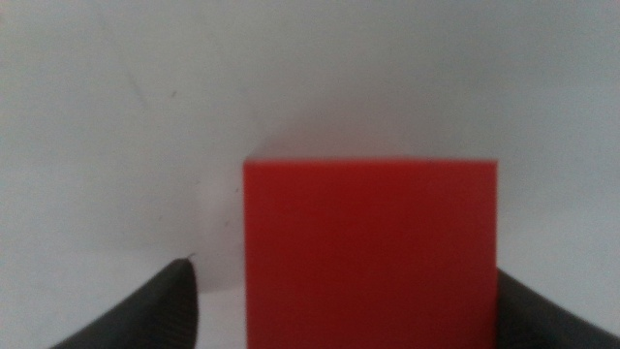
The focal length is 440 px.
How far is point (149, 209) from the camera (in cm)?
12.5
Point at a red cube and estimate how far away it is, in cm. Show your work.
Position in the image: (371, 271)
Edges: (246, 253), (495, 253)
Apparent size = 495 - 246 = 249 px
Actual size: about 5.7 cm
Distance from the camera = focal length * actual size / apparent size = 440 * 5.7 / 249 = 10.1 cm
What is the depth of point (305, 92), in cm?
12.8
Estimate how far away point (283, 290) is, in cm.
9.7
